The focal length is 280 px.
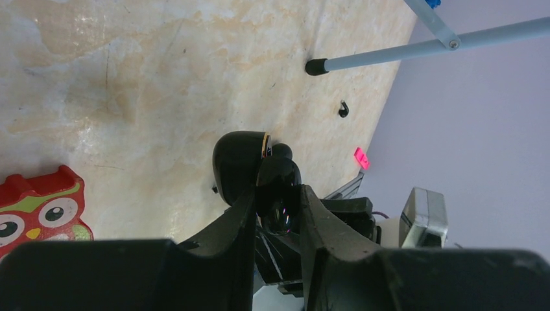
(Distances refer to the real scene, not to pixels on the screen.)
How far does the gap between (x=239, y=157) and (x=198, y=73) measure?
10.4 centimetres

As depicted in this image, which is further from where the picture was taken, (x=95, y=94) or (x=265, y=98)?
(x=265, y=98)

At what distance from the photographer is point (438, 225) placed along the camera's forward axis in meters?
0.195

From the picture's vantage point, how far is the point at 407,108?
2.648 feet

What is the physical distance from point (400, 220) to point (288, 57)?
0.197m

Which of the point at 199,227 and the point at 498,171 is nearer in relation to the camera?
the point at 199,227

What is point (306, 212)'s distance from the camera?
0.109 meters

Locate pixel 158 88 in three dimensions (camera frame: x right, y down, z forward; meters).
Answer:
(-0.081, -0.045, 0.188)

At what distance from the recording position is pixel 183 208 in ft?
0.841

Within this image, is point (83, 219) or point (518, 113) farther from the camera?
point (518, 113)

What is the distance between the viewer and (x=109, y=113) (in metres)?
0.167

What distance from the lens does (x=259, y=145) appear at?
140mm

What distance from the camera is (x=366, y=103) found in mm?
626

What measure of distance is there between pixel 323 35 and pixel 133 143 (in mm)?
262

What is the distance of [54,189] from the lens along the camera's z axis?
0.466 ft

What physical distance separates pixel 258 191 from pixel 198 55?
0.127 m

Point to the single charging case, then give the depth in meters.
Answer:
[241,162], 0.139 meters

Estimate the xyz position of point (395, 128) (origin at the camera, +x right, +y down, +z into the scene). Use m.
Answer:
(0.345, -0.080, 0.832)
